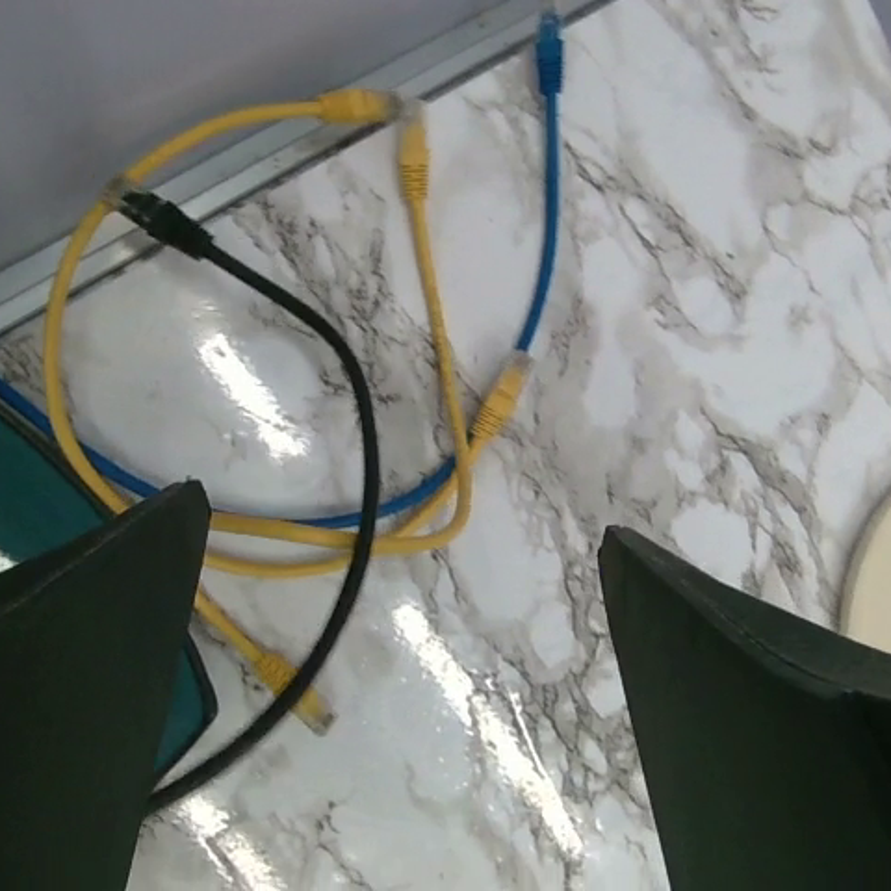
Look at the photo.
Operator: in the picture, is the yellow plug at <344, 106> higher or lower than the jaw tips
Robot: The yellow plug at <344, 106> is higher in the picture.
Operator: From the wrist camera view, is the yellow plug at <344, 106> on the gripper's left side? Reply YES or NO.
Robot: YES.
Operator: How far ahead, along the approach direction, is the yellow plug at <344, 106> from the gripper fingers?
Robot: 23 cm ahead.
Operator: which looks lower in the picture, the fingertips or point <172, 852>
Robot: In the picture, point <172, 852> appears lower than the fingertips.
